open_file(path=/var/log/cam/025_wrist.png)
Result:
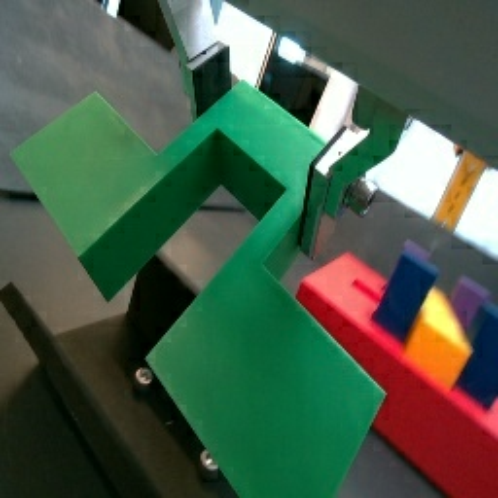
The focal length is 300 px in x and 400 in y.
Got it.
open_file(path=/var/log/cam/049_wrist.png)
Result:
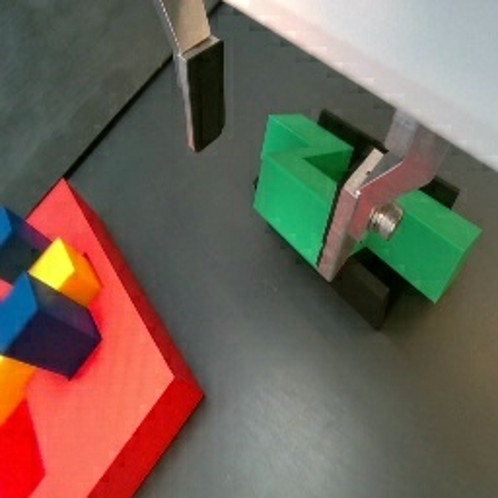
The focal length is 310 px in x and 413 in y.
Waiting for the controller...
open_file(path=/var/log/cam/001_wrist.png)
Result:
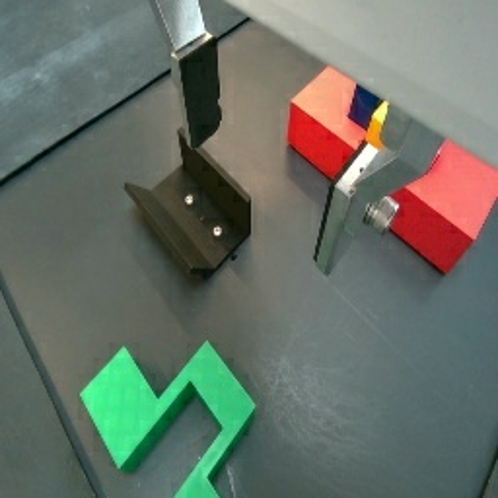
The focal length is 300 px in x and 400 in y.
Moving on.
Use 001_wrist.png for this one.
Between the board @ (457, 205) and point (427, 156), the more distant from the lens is the board @ (457, 205).
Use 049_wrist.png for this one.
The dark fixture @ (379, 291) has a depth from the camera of 19 cm.
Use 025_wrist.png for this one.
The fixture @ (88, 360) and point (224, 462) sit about 9 cm from each other.
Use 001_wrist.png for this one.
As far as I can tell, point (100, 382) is 26 cm from the camera.
